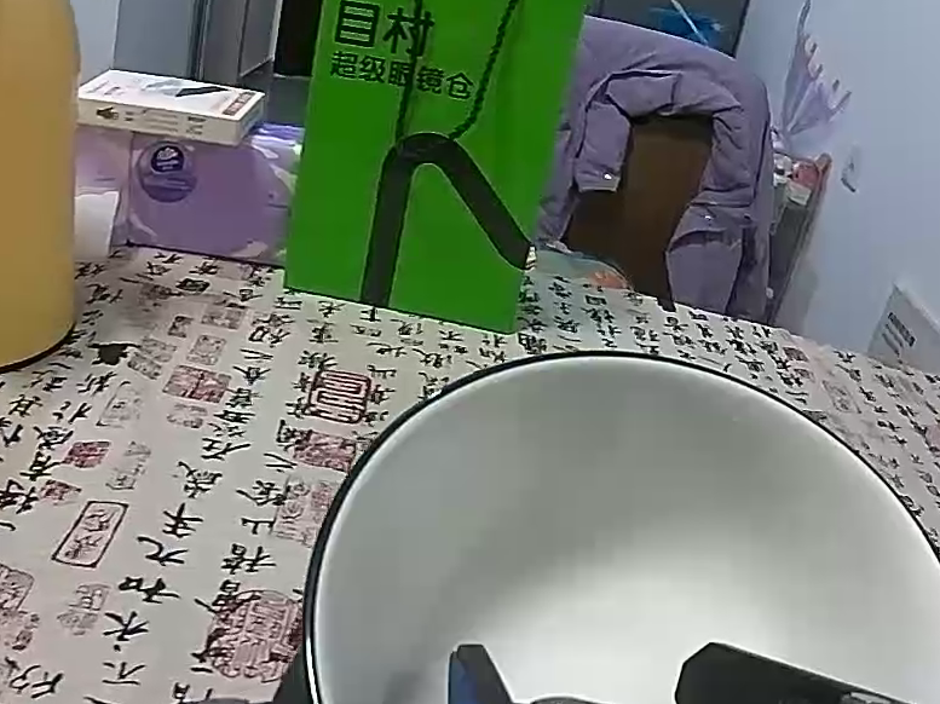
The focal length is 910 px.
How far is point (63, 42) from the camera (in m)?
0.454
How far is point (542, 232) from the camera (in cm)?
130.4
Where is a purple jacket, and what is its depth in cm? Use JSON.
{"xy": [630, 70], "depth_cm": 122.2}
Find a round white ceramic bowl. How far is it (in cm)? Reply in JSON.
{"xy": [583, 513], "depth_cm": 17.7}
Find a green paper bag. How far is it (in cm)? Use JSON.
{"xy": [449, 44], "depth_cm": 56.9}
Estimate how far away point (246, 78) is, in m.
4.291
